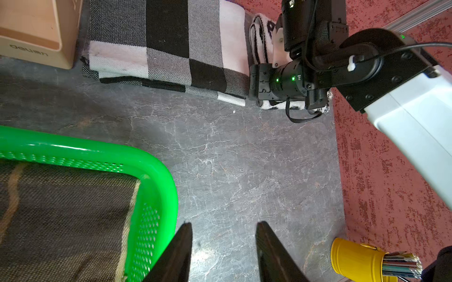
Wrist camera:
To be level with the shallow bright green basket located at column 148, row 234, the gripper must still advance 2.6 in.
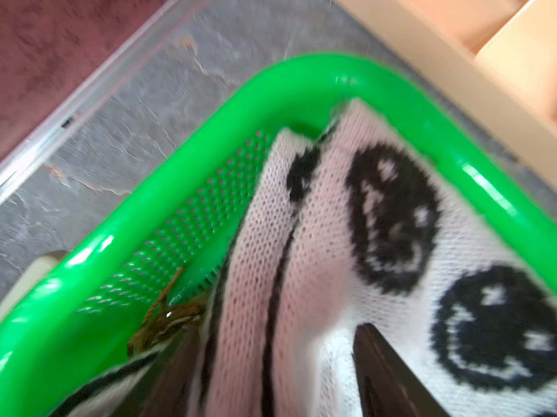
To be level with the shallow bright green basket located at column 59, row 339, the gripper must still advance 1.0 in.
